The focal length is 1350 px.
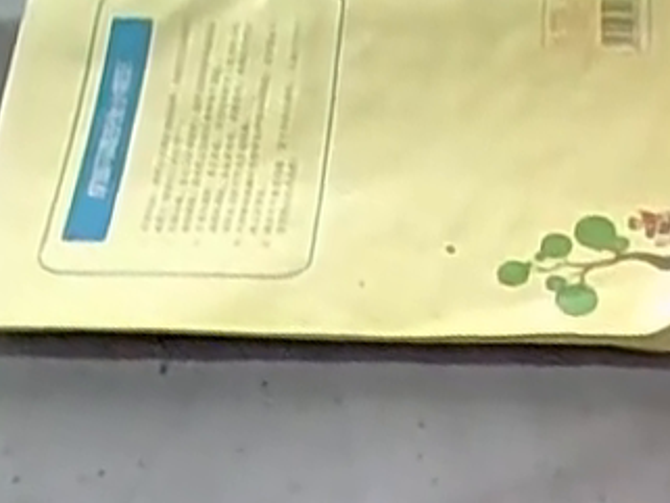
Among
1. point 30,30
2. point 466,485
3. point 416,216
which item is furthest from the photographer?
point 30,30

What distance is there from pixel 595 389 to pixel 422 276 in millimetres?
56

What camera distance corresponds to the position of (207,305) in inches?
14.58

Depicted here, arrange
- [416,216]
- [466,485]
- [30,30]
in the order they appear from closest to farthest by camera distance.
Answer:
[466,485] < [416,216] < [30,30]

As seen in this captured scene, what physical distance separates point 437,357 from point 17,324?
114mm

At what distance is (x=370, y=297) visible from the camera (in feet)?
1.196

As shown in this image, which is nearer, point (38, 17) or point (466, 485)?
point (466, 485)

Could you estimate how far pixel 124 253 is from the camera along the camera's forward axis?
1.268 ft

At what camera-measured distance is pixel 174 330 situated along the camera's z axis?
370 mm

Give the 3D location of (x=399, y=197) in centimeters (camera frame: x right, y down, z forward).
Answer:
(1.8, -1.5, 38.5)

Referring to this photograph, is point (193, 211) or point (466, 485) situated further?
point (193, 211)

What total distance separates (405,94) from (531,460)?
0.402 feet

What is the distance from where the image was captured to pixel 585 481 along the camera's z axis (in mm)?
335

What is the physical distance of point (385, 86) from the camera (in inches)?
16.07

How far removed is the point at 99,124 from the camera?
16.41 inches

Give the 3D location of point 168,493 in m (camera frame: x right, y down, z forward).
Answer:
(-0.043, 0.062, 0.349)

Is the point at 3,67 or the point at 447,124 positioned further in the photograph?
the point at 3,67

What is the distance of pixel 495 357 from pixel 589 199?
0.188ft

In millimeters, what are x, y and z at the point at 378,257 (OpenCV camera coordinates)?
(12, 2, 373)

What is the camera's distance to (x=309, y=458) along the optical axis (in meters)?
0.351

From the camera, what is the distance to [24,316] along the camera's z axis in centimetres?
37.7

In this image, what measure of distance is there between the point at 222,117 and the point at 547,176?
0.099 metres

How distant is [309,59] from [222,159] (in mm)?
41
